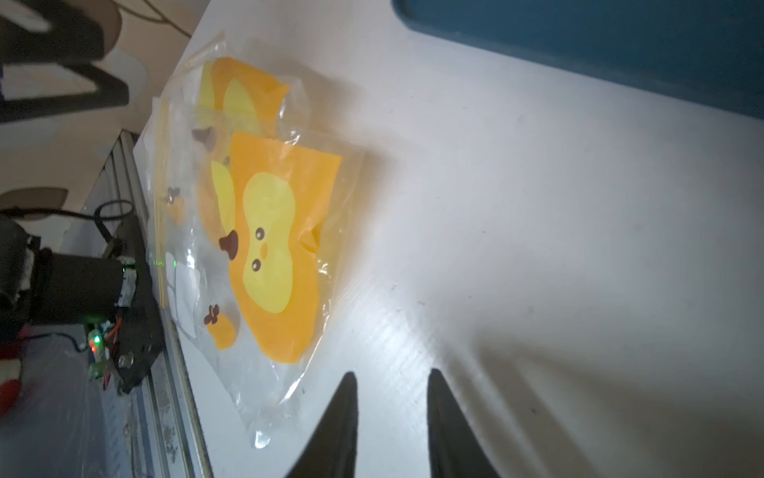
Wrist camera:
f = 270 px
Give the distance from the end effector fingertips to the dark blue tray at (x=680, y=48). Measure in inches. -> 6.1 inches
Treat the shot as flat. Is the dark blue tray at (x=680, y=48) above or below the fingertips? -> above
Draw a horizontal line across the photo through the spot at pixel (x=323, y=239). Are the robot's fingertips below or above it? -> below
